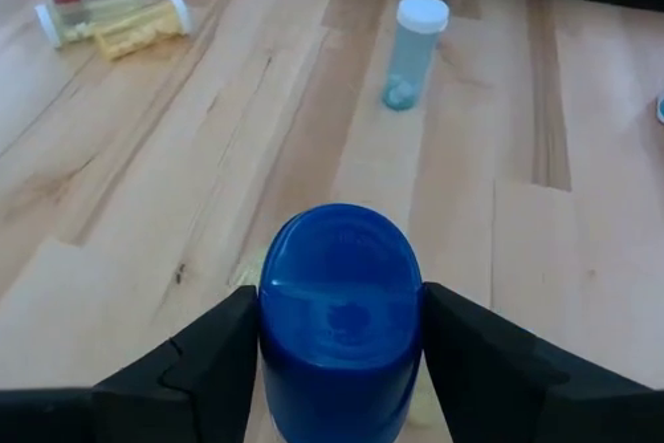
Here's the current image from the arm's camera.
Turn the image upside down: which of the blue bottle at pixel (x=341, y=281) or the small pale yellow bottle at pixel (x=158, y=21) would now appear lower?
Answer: the small pale yellow bottle
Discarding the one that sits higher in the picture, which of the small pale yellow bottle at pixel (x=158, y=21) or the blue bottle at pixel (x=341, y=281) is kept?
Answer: the blue bottle
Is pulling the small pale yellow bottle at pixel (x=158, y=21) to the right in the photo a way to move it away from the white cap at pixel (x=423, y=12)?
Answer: no
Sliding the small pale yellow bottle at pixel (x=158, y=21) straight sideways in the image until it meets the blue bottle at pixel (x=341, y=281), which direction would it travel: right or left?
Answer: right
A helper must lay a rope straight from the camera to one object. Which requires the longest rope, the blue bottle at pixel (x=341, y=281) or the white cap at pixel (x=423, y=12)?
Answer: the white cap
